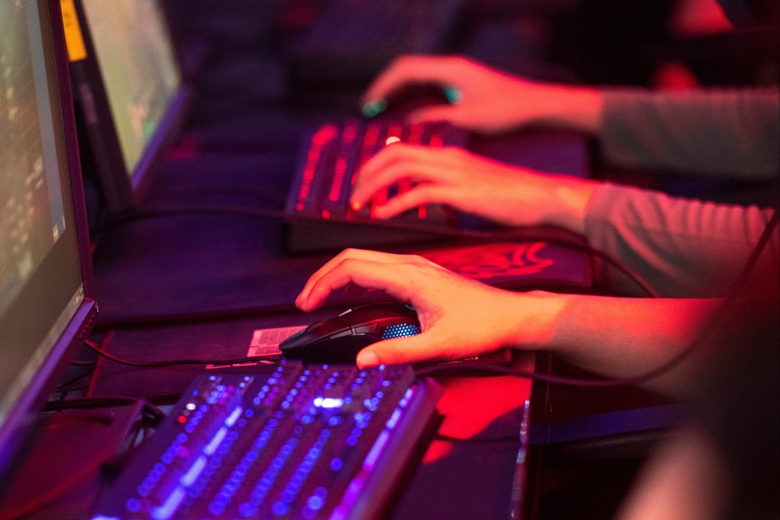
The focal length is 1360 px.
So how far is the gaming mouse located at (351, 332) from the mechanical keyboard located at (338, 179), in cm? I get 32.6 centimeters.
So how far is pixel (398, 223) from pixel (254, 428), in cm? I get 37.0 centimeters.
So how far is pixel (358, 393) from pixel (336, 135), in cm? I get 55.1 centimeters.
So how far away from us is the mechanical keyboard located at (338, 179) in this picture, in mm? Close to 1348 millimeters.
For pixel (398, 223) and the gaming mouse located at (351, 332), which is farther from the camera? It's pixel (398, 223).
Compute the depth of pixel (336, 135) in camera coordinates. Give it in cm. Depth: 146.7 centimeters.
